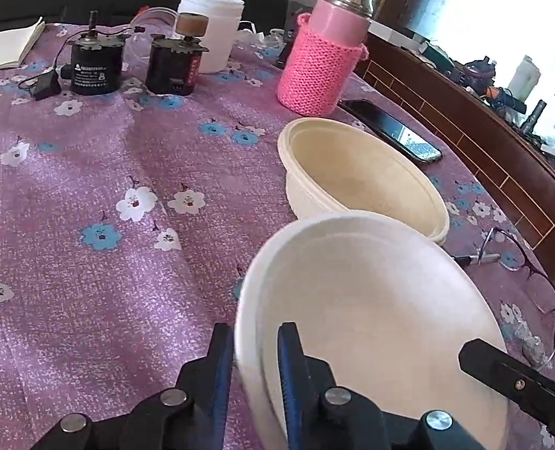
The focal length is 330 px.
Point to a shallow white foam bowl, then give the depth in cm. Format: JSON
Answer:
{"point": [375, 331], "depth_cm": 17}
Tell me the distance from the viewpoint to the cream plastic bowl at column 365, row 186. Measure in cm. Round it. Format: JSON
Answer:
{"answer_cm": 30}
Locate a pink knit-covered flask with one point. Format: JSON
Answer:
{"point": [322, 57]}
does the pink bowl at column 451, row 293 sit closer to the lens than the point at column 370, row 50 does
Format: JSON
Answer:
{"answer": null}
